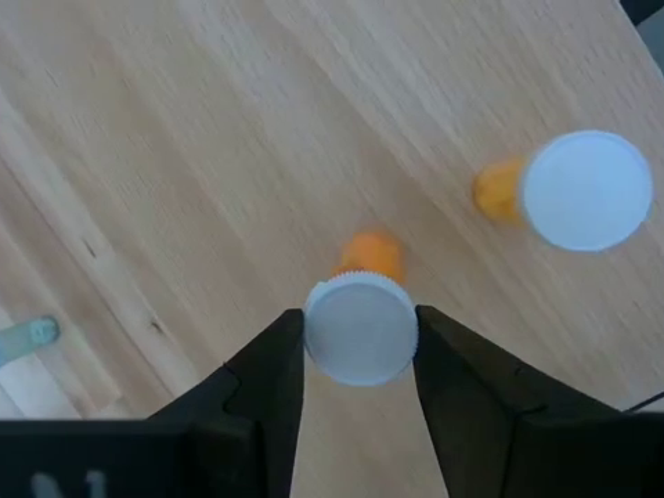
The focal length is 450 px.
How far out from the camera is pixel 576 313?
0.518 ft

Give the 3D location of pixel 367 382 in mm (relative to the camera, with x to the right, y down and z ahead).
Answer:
(8, 31, 105)

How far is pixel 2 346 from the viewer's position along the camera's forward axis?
28.6 centimetres

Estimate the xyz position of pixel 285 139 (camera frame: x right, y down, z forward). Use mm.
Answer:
(-17, -39, 160)

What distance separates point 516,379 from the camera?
70 millimetres

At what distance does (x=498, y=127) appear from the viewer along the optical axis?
152 mm

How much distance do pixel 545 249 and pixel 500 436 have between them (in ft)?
0.354

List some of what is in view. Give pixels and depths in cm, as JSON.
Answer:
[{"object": "small orange bottle", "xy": [363, 321], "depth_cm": 10.2}]

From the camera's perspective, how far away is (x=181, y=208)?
16.6cm

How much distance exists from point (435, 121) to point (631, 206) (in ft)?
0.245

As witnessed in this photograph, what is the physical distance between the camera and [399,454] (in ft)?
0.559

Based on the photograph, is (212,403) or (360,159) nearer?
(212,403)

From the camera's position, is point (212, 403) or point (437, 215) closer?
point (212, 403)

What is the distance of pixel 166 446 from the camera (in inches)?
1.33

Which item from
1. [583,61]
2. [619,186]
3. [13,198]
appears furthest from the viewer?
[13,198]

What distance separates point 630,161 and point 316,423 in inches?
5.30

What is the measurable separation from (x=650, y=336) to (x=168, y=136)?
18.6 centimetres

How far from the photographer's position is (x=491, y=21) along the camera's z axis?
148 mm
